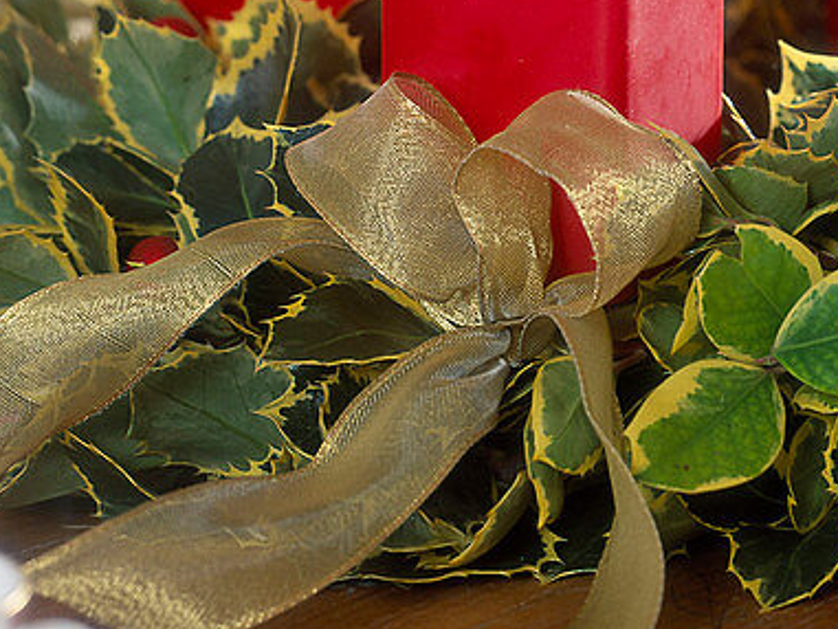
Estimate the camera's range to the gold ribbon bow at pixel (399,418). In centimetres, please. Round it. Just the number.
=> 94
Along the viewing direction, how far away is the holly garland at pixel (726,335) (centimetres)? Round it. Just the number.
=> 93
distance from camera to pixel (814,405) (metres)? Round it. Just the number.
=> 0.93
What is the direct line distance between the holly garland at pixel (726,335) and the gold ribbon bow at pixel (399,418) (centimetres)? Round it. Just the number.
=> 7
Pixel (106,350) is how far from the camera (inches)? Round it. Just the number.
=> 38
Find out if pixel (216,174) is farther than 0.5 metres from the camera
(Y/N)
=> Y
